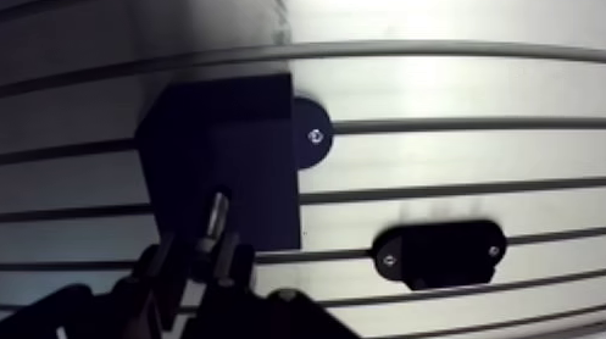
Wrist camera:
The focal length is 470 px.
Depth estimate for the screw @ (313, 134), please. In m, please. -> Its depth is about 0.277 metres.
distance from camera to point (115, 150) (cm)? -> I'd estimate 28.9 centimetres.
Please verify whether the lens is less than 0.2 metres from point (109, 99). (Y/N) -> N
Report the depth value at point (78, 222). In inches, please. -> Roughly 12.3 inches.
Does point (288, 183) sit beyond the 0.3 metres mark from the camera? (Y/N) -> N
